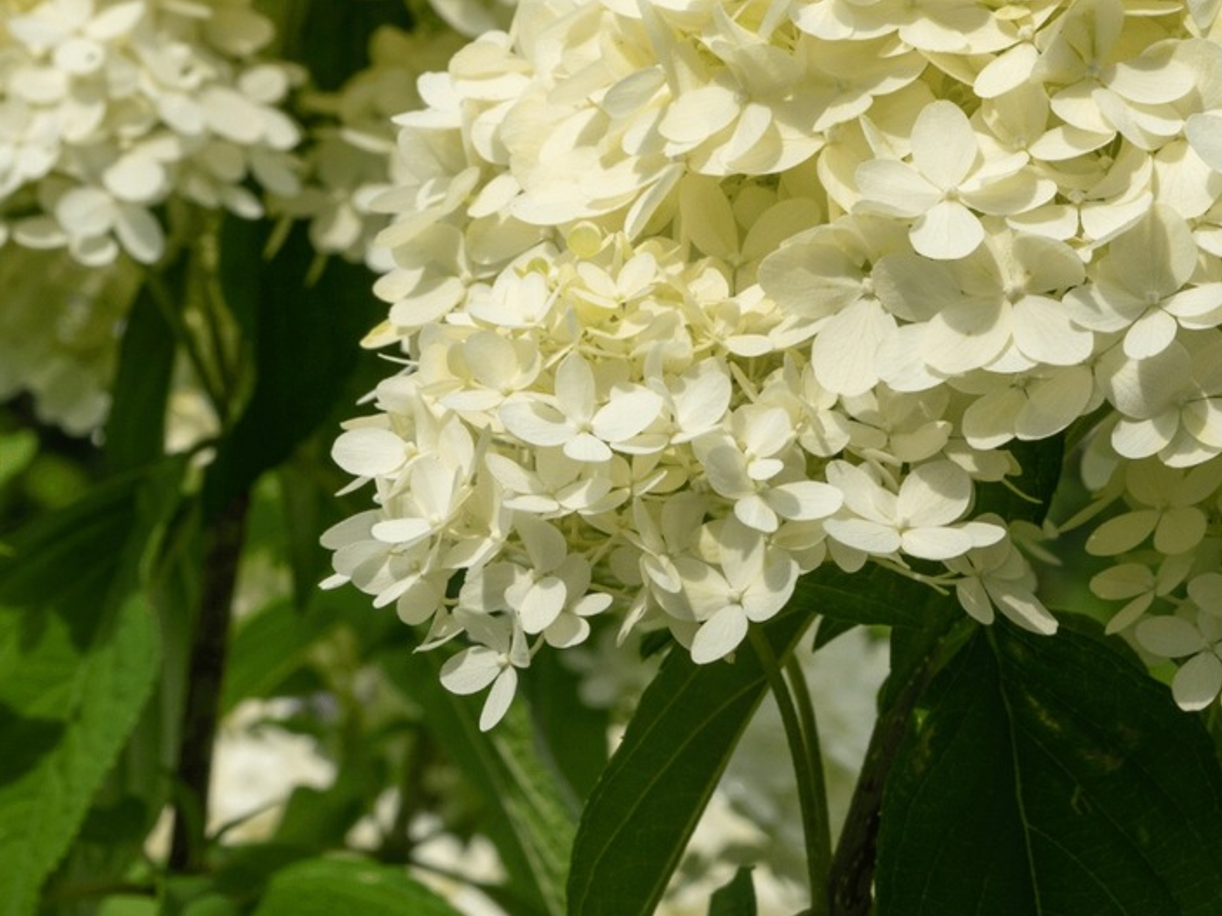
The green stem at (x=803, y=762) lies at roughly 529 mm from the camera.
